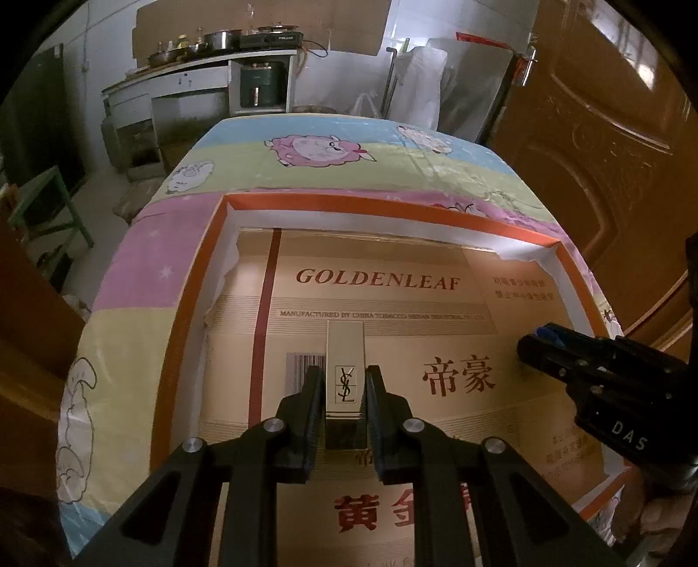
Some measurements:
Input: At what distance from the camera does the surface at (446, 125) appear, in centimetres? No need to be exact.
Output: Looking through the camera, the surface at (446, 125) is about 117 centimetres away.
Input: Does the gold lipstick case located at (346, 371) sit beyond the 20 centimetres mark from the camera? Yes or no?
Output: no
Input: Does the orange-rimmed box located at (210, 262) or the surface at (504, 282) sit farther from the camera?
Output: Between the orange-rimmed box located at (210, 262) and the surface at (504, 282), the more distant from the lens is the surface at (504, 282).
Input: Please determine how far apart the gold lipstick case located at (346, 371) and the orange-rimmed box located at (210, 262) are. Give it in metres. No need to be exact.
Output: The estimated distance from the orange-rimmed box located at (210, 262) to the gold lipstick case located at (346, 371) is 0.10 metres.
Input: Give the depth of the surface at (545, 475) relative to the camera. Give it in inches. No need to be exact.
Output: Relative to the camera, the surface at (545, 475) sits at a depth of 4 inches.
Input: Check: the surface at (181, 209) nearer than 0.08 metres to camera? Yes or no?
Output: no
